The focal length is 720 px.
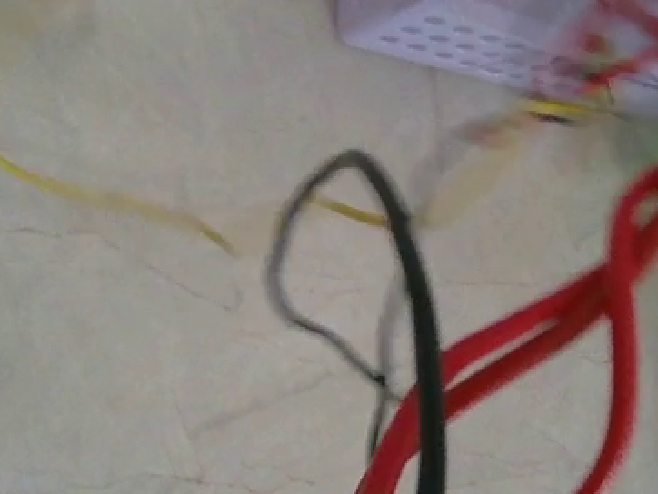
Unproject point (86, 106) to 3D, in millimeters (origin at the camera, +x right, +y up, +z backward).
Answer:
(-87, 50, -260)

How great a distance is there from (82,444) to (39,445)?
0.015 m

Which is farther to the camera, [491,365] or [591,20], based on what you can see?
[591,20]

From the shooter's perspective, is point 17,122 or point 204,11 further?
point 204,11

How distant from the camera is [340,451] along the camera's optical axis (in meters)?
0.308

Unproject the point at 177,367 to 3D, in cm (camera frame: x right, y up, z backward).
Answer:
(-5.7, -4.6, -27.3)

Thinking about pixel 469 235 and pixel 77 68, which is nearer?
pixel 77 68

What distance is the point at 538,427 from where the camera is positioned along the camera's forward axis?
37.1cm

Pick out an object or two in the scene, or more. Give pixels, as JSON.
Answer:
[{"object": "red cable", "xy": [626, 251]}, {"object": "black cable", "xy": [415, 315]}]

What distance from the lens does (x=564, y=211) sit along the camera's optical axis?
38.7cm

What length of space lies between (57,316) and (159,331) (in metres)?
0.037

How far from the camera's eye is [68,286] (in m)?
0.254

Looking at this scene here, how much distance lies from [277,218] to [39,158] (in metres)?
0.093

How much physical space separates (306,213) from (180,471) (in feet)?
0.378

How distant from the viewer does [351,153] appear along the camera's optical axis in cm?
31.6

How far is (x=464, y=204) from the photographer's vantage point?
350 millimetres

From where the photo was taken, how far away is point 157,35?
27.5 centimetres

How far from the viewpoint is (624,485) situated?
1.327 feet
